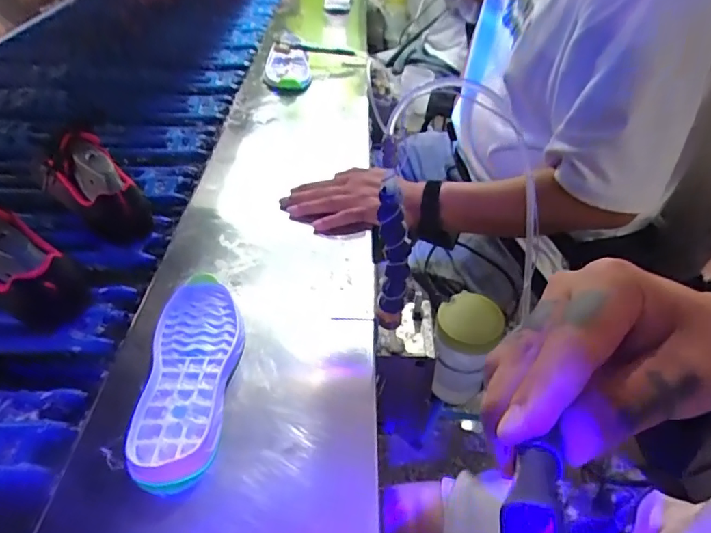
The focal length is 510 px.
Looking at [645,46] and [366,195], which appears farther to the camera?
[366,195]

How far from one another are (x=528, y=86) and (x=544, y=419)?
24.48 inches

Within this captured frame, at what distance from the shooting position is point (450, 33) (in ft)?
5.067

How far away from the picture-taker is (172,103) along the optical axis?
1013 mm

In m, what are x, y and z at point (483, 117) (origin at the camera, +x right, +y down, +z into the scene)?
(0.185, -0.213, 0.721)

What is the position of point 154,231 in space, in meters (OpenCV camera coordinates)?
(-0.266, -0.046, 0.680)

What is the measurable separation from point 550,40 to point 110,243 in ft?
2.004

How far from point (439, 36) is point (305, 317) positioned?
131.8cm

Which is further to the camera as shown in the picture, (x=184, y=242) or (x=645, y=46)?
(x=184, y=242)

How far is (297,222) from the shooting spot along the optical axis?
0.635m

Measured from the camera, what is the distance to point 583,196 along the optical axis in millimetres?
579

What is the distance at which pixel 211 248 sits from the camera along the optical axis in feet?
2.003

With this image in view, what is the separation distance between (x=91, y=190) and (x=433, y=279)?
467mm

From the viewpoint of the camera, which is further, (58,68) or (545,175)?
(58,68)

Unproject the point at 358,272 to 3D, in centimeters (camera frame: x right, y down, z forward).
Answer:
(0.4, 0.7, 57.0)

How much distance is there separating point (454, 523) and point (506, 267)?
1.287 feet

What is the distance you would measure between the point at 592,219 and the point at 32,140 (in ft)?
2.953

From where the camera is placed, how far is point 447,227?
0.650 m

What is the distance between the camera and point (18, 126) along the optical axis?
35.58 inches

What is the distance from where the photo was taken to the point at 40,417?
1.548ft

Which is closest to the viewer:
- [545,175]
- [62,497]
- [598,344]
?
[598,344]

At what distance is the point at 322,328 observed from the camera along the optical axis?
505 millimetres

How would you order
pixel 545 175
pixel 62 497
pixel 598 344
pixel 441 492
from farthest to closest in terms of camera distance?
1. pixel 545 175
2. pixel 441 492
3. pixel 62 497
4. pixel 598 344
